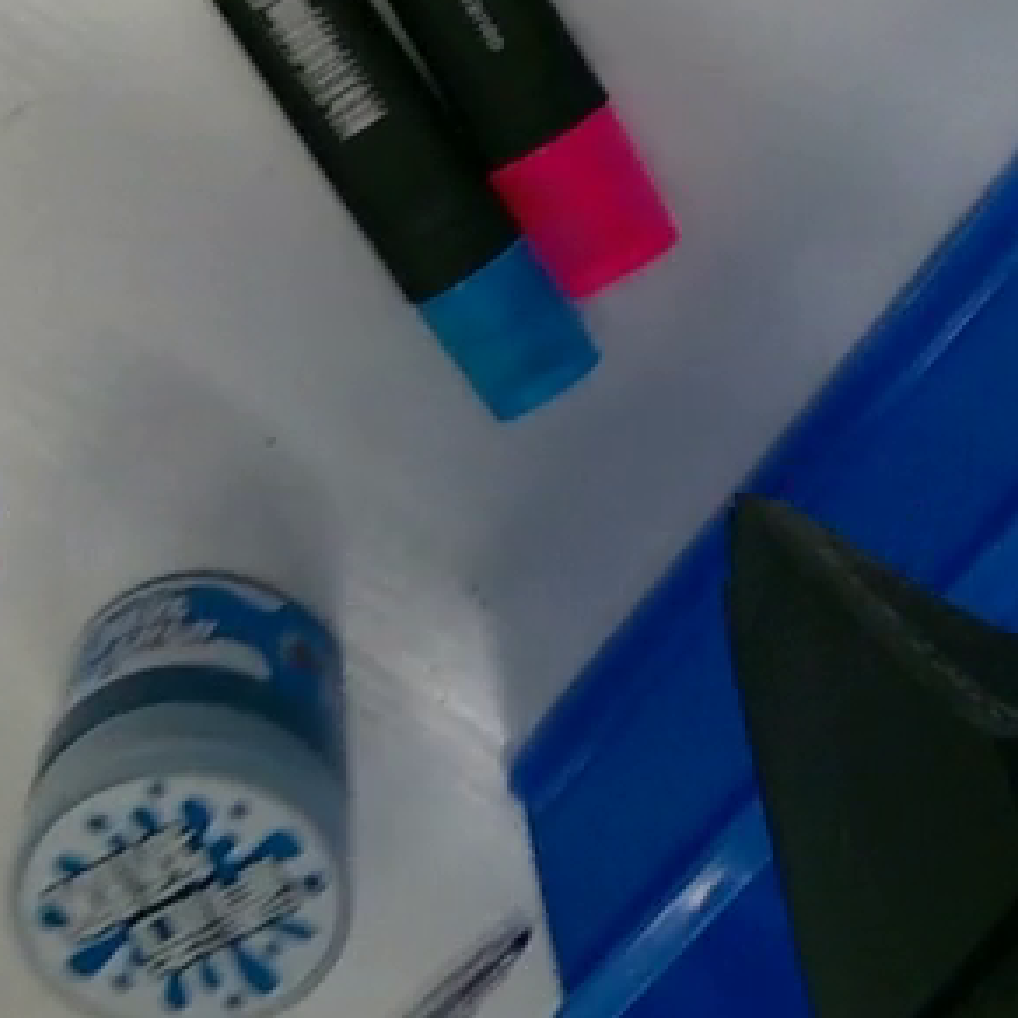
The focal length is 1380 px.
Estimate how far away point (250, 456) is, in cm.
29.8
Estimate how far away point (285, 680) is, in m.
0.278
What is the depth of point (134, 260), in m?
0.282
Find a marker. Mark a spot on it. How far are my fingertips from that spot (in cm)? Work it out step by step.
Where the fingertips would meet: pixel (346, 520), depth ≈ 14.9 cm
Marker: pixel (313, 36), depth ≈ 25.8 cm
Forward = object depth - fingertip depth = 25.8 - 14.9 = 10.9 cm
Right of the fingertips ≈ -1.1 cm
Down from the fingertips ≈ -7.8 cm
Total distance = √(forward² + right² + down²) = √(10.9² + (-1.1)² + (-7.8)²) = 13.4 cm
